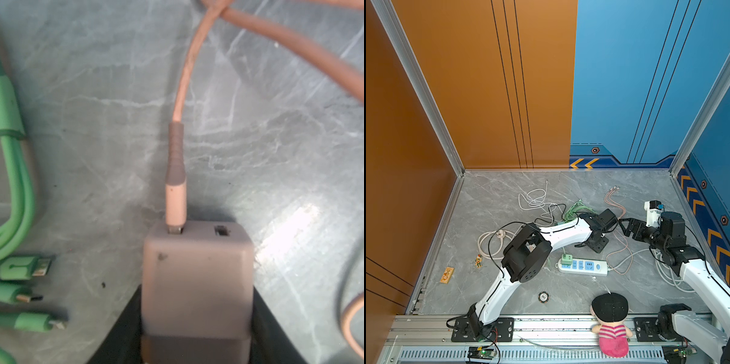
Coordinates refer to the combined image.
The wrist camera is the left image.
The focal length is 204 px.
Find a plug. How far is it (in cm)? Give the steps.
Pixel: (197, 284)
Edge pixels: (141, 291), (253, 293)
Size in pixels = √((253 - 141)² + (293 - 291)²) = 112 px
Physical size ≈ 4.0 cm
Depth = focal length · physical size / size in pixels = 204 · 4.0 / 112 = 7.3 cm
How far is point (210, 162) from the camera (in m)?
0.092
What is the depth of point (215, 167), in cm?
9.2
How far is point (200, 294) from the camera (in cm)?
7.1
